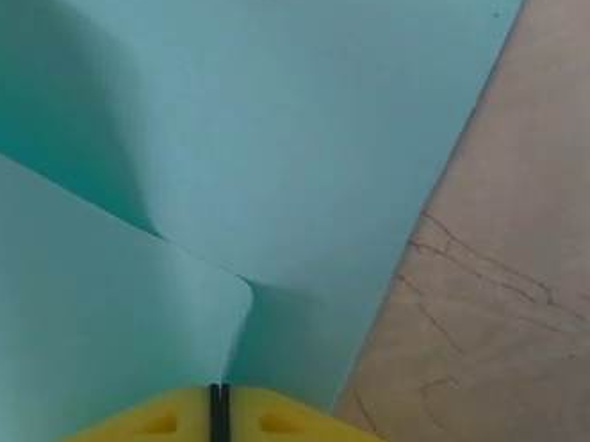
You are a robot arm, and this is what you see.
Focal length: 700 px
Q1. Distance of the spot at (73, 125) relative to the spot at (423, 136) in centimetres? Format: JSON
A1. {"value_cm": 4.7}

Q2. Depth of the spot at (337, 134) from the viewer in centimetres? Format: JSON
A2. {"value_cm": 8.9}

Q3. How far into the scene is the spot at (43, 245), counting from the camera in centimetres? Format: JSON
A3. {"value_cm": 9.9}

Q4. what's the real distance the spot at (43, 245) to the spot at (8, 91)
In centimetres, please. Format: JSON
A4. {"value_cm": 2.3}

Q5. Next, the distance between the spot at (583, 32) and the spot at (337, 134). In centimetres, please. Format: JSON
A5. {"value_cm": 3.0}

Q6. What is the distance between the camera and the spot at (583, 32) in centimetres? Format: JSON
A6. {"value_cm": 8.3}

